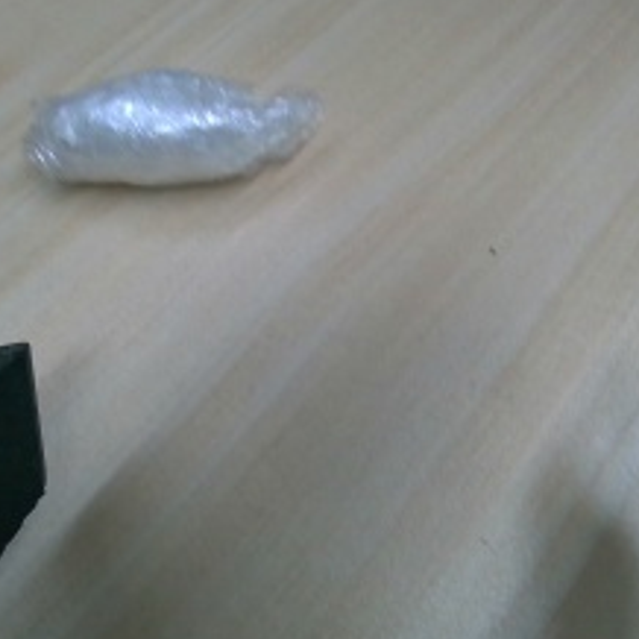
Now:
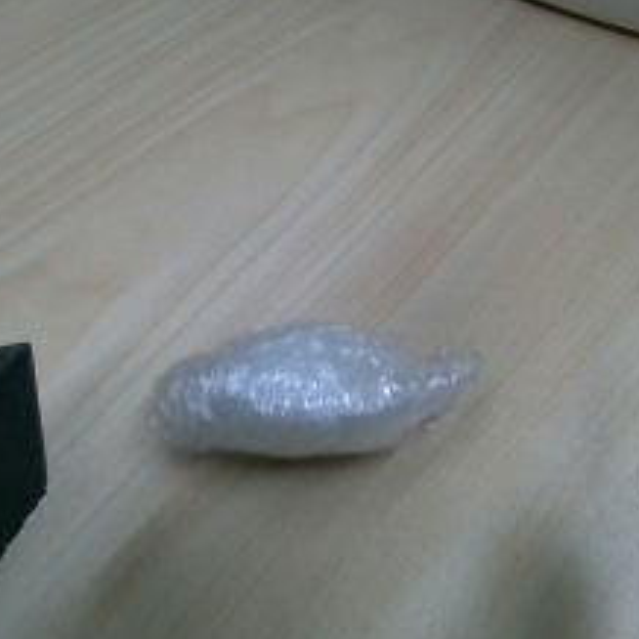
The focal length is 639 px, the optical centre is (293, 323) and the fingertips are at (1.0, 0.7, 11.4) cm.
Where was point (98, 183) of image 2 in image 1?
out of view
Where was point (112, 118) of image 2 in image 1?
out of view
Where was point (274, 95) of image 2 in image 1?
out of view
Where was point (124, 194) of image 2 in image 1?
out of view
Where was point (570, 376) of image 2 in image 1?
[410, 130]
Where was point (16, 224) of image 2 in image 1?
out of view
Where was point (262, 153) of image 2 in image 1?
out of view
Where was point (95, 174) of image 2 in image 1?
out of view
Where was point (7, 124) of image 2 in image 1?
out of view
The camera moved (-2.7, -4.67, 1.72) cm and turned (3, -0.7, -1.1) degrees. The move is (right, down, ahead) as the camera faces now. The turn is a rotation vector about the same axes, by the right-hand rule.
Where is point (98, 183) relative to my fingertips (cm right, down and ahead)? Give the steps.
Match in image 1: out of view, so can't triangulate
Depth ≈ 15.7 cm
Right of the camera = (x − centre x) × depth / focal length = (98 − 293) × 15.7 / 639 = -4.8 cm
Down from the camera = (y − centre y) × depth / focal length = (183 − 323) × 15.7 / 639 = -3.4 cm
Offset = (right, down, depth) − fingertips = (-4.8, -3.4, 15.7) − (1.0, 0.7, 11.4) = (-5.8, -4.1, 4.3) cm
Is that point where the fingertips would close? no
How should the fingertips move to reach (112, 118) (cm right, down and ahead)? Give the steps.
Match in image 1: out of view, so can't triangulate
Depth ≈ 16.9 cm
Right of the camera = (x − centre x) × depth / focal length = (112 − 293) × 16.9 / 639 = -4.8 cm
Down from the camera = (y − centre y) × depth / focal length = (118 − 323) × 16.9 / 639 = -5.4 cm
Offset = (right, down, depth) − fingertips = (-4.8, -5.4, 16.9) − (1.0, 0.7, 11.4) = (-5.8, -6.1, 5.5) cm
Is that point where the fingertips would close? no
